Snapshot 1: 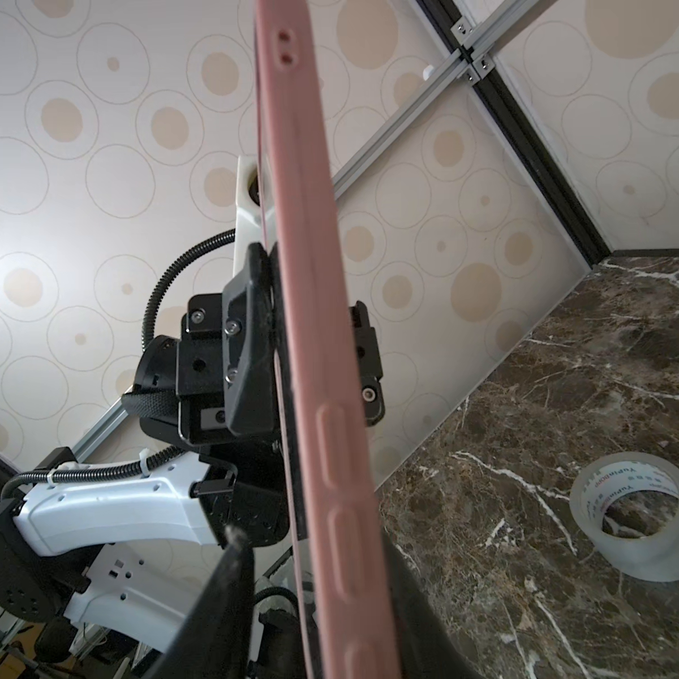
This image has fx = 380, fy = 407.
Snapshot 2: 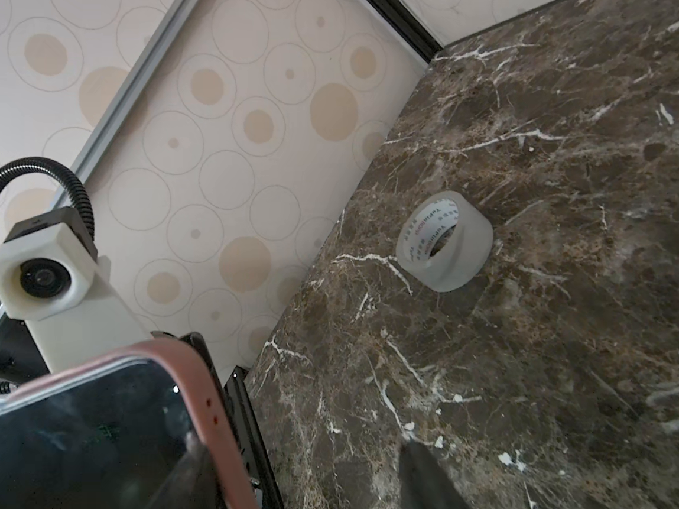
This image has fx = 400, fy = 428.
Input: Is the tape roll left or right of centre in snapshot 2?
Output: right
